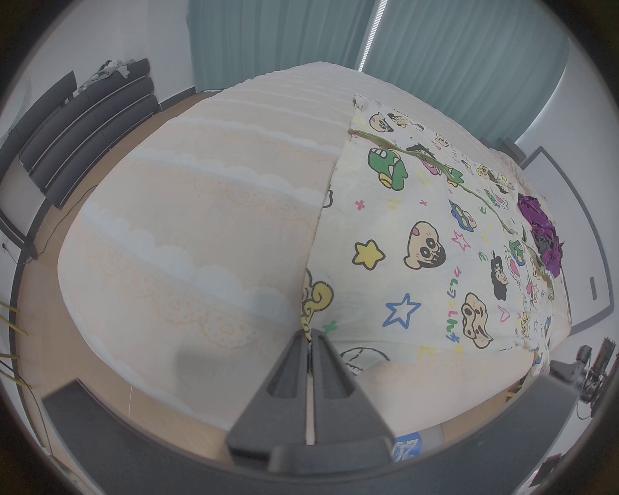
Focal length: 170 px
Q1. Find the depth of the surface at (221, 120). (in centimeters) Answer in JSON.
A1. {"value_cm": 15.6}

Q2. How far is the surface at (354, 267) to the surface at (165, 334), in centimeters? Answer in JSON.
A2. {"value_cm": 10.8}

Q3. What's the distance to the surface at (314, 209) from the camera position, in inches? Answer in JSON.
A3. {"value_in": 4.4}

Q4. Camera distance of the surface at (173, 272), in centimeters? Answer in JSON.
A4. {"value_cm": 7.5}

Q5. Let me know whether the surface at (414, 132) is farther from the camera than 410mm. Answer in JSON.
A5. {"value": false}

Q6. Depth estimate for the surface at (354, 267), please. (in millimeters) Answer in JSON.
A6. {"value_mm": 95}

